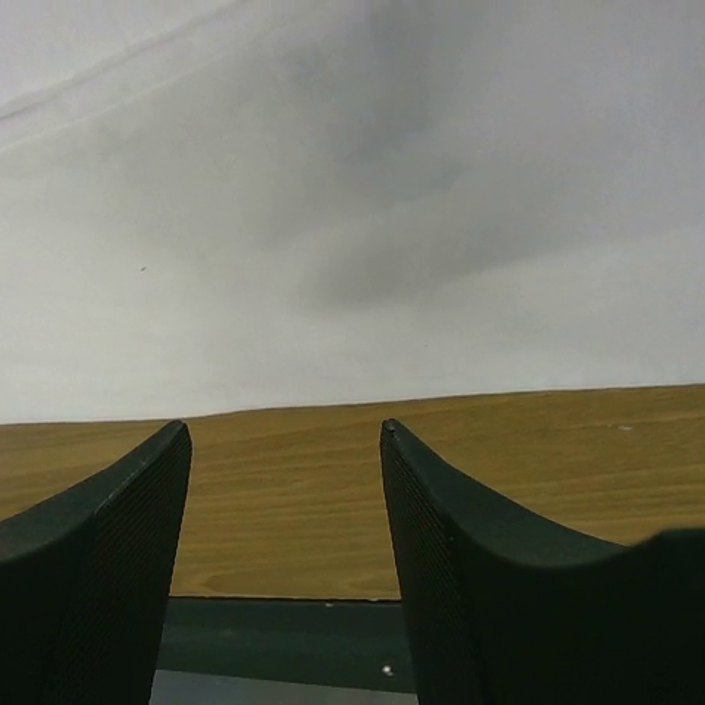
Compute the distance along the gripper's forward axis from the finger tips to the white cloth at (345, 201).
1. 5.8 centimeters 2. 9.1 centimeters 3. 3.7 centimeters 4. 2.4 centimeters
1.
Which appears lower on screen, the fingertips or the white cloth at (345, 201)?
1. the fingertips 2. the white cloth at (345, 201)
1.
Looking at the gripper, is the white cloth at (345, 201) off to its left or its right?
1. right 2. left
1.
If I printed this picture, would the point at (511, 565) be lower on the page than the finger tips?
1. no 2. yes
2.
